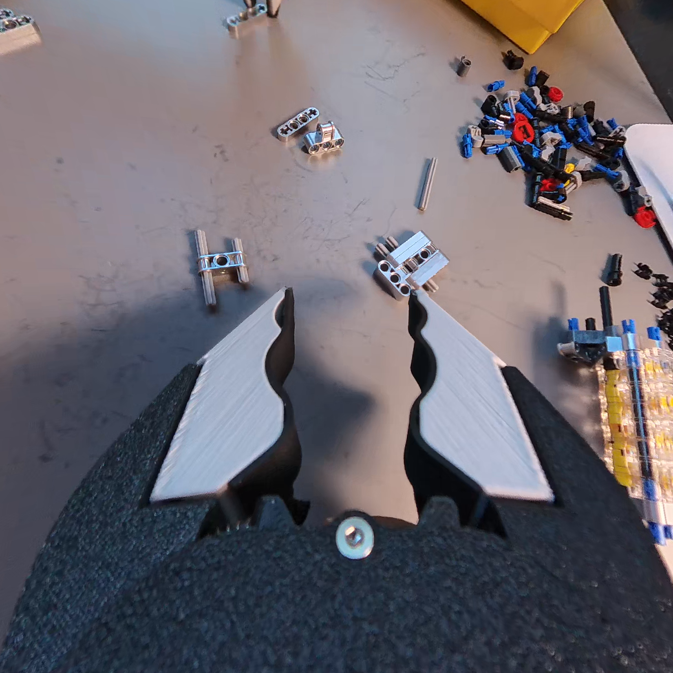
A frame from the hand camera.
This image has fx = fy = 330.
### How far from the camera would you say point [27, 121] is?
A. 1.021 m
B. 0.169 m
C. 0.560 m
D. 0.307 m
B

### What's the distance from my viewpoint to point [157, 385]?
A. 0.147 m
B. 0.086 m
A

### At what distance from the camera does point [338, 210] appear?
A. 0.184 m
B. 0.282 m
A

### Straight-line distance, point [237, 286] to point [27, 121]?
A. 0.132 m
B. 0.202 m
A

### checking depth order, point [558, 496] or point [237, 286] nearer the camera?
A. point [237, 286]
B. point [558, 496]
B

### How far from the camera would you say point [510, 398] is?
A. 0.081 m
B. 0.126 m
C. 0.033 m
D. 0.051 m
A

